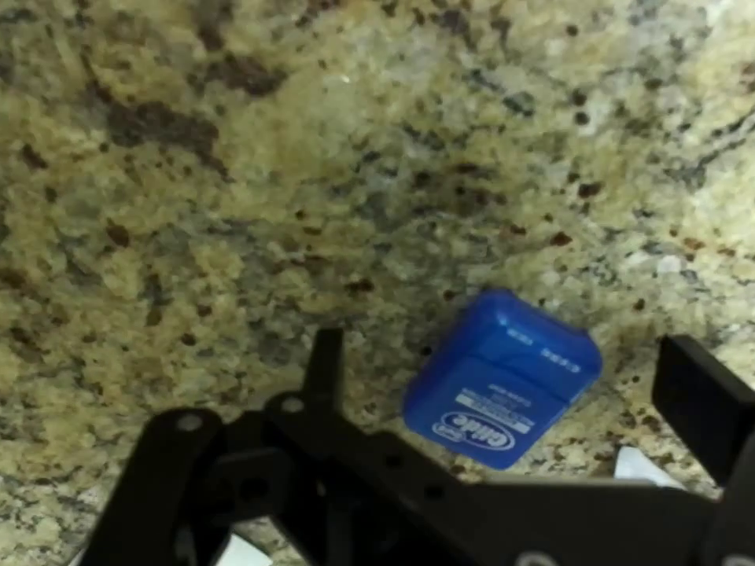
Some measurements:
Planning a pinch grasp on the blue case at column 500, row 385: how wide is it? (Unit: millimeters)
Around 40 millimeters.
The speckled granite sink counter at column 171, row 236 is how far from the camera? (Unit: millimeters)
Around 159 millimeters.
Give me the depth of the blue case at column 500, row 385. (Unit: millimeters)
Around 160 millimeters.
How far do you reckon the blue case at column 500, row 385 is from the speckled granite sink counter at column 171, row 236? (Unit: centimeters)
Around 10 centimeters.
